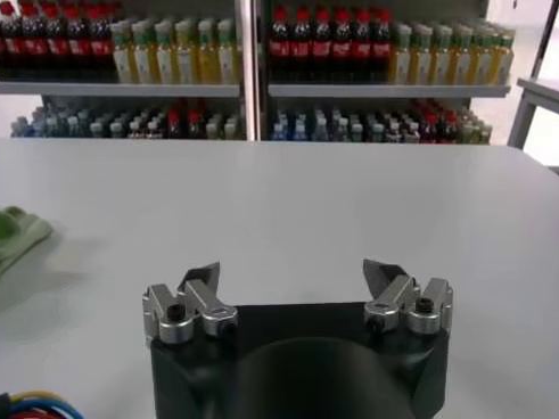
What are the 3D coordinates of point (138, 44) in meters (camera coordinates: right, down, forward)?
(-0.470, -0.550, 1.272)

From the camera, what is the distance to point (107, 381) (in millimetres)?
236

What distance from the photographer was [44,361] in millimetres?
251

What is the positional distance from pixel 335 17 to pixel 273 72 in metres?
0.276

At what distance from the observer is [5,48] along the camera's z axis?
1276mm

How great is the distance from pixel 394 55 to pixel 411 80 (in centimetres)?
10.5

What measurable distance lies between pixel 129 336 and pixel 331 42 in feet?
4.014

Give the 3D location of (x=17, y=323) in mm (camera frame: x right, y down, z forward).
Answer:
(-190, 83, 280)

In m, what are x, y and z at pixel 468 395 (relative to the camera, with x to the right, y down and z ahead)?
(0.116, 0.114, 0.220)

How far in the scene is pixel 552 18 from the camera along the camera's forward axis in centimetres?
107.9

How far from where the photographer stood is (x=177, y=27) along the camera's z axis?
4.131ft

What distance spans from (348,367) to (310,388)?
0.016m

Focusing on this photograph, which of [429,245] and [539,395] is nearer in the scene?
[539,395]

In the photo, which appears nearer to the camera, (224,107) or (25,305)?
(25,305)

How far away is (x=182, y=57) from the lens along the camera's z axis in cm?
128.4

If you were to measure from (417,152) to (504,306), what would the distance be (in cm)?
33.3

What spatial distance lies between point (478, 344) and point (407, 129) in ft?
3.965

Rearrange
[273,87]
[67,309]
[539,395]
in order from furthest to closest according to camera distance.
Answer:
1. [273,87]
2. [67,309]
3. [539,395]

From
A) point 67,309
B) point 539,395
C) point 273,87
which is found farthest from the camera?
point 273,87

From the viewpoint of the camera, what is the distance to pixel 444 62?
1232mm

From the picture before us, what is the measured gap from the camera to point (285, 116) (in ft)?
4.808

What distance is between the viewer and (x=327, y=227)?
1.283 feet

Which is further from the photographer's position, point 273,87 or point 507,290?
point 273,87
